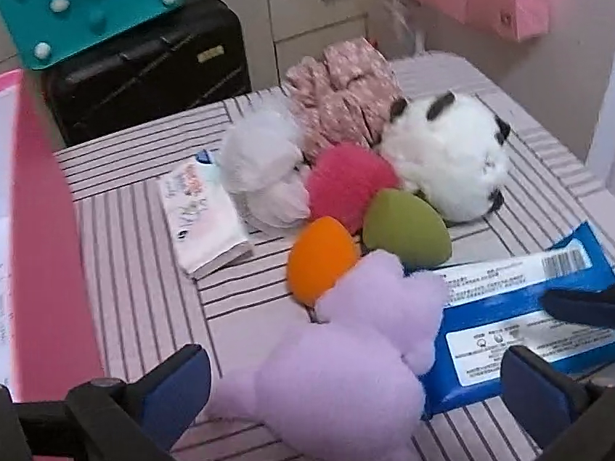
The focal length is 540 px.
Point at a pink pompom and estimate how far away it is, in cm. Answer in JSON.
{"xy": [349, 182], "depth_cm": 31.2}
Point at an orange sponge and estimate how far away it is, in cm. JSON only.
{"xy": [319, 257], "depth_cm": 27.0}
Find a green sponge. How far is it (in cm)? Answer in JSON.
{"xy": [408, 226], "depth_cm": 29.2}
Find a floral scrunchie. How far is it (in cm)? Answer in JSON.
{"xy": [345, 88], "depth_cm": 37.1}
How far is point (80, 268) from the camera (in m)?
0.30
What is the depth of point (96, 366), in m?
0.25
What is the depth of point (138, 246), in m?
0.33
